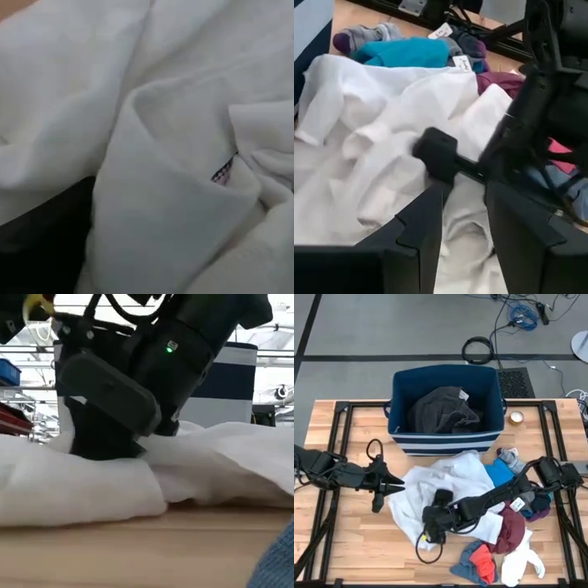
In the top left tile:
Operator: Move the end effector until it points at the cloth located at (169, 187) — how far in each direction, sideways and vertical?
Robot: left by 8 millimetres / up by 18 millimetres
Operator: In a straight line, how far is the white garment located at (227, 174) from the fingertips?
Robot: 24 millimetres
